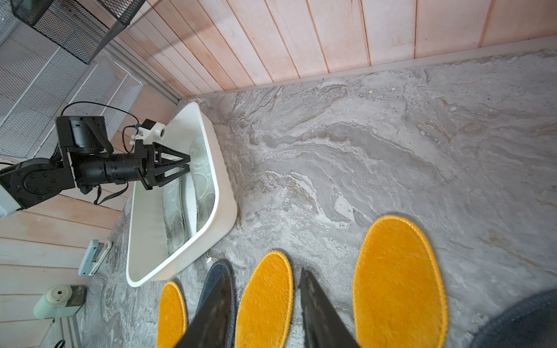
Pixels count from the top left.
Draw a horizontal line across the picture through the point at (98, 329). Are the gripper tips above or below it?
above
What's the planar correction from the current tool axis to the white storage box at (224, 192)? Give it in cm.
left 7.4, down 9.0
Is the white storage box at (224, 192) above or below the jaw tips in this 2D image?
above
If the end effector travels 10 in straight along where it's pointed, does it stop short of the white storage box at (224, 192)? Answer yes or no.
no
